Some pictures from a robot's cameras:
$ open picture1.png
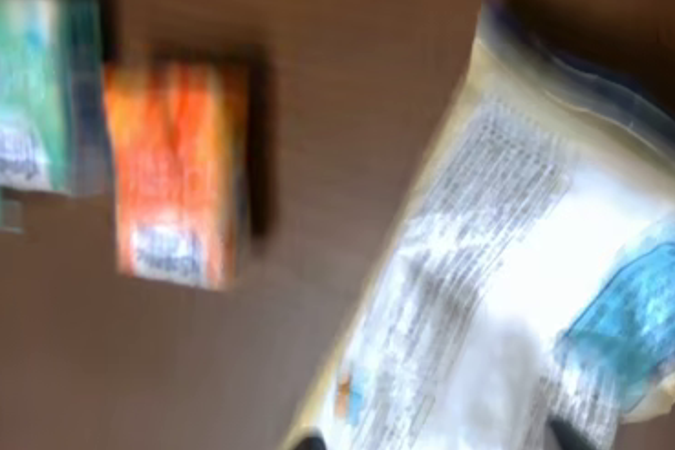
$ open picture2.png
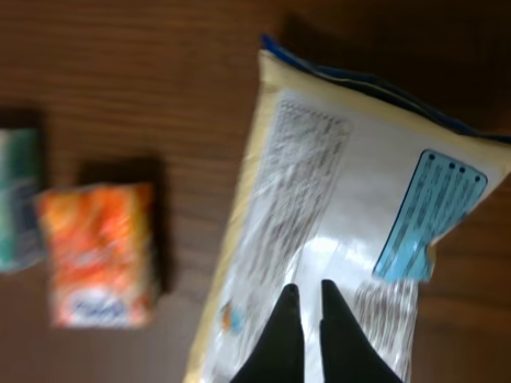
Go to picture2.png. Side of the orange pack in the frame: left.
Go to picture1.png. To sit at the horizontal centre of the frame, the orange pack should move right.
